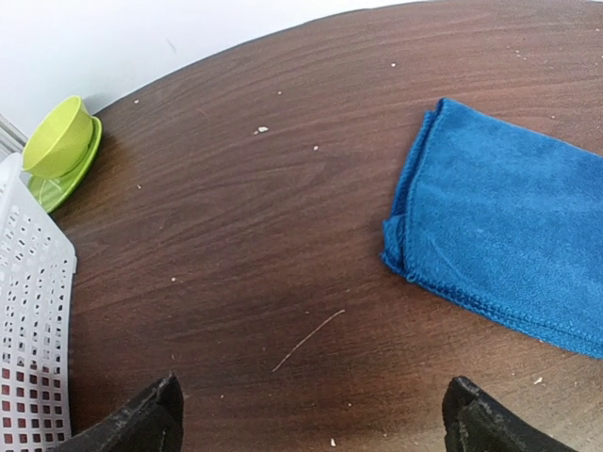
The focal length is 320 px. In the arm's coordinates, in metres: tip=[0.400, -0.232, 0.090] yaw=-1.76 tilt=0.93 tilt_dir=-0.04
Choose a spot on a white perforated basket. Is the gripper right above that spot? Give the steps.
White perforated basket: pixel (39, 261)
Where the gripper would land: (340, 396)
Offset right in the picture ~ -0.223 m
Offset up in the picture ~ 0.071 m
Picture right, in the arm's axes = (cos(yaw), sin(yaw)) = (cos(-1.76), sin(-1.76)) = (-0.188, -0.982)
Picture up, in the arm's axes = (-sin(yaw), cos(yaw)) = (0.982, -0.188)
Move = offset right * picture right + offset up * picture up = -0.223 * (-0.188, -0.982) + 0.071 * (0.982, -0.188) = (0.112, 0.206) m
Goal = tip + move = (0.400, -0.232) + (0.112, 0.206) = (0.512, -0.026) m
Distance to move = sqrt(0.112**2 + 0.206**2) = 0.234 m
Lined up (within 0.02 m)? 0.234 >= 0.02, so no
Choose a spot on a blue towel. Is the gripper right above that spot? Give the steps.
Blue towel: pixel (493, 226)
Where the gripper would land: (340, 396)
Offset right in the picture ~ 0.102 m
Offset up in the picture ~ 0.092 m
Picture right, in the arm's axes = (cos(yaw), sin(yaw)) = (cos(-1.76), sin(-1.76)) = (-0.188, -0.982)
Picture up, in the arm's axes = (-sin(yaw), cos(yaw)) = (0.982, -0.188)
Move = offset right * picture right + offset up * picture up = 0.102 * (-0.188, -0.982) + 0.092 * (0.982, -0.188) = (0.071, -0.117) m
Goal = tip + move = (0.400, -0.232) + (0.071, -0.117) = (0.471, -0.349) m
Distance to move = sqrt(0.071**2 + (-0.117)**2) = 0.137 m
Lined up (within 0.02 m)? 0.137 >= 0.02, so no
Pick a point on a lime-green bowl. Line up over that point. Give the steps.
Lime-green bowl: pixel (57, 145)
Where the gripper would land: (340, 396)
Offset right in the picture ~ -0.282 m
Offset up in the picture ~ 0.207 m
Picture right, in the arm's axes = (cos(yaw), sin(yaw)) = (cos(-1.76), sin(-1.76)) = (-0.188, -0.982)
Picture up, in the arm's axes = (-sin(yaw), cos(yaw)) = (0.982, -0.188)
Move = offset right * picture right + offset up * picture up = -0.282 * (-0.188, -0.982) + 0.207 * (0.982, -0.188) = (0.256, 0.238) m
Goal = tip + move = (0.400, -0.232) + (0.256, 0.238) = (0.656, 0.006) m
Distance to move = sqrt(0.256**2 + 0.238**2) = 0.350 m
Lined up already (within 0.02 m)? 0.350 >= 0.02, so no
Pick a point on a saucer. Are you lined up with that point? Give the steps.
Saucer: pixel (51, 192)
Where the gripper would land: (340, 396)
Offset right in the picture ~ -0.344 m
Offset up in the picture ~ 0.190 m
Picture right, in the arm's axes = (cos(yaw), sin(yaw)) = (cos(-1.76), sin(-1.76)) = (-0.188, -0.982)
Picture up, in the arm's axes = (-sin(yaw), cos(yaw)) = (0.982, -0.188)
Move = offset right * picture right + offset up * picture up = -0.344 * (-0.188, -0.982) + 0.190 * (0.982, -0.188) = (0.251, 0.302) m
Goal = tip + move = (0.400, -0.232) + (0.251, 0.302) = (0.651, 0.070) m
Distance to move = sqrt(0.251**2 + 0.302**2) = 0.393 m
Lined up (within 0.02 m)? 0.393 >= 0.02, so no
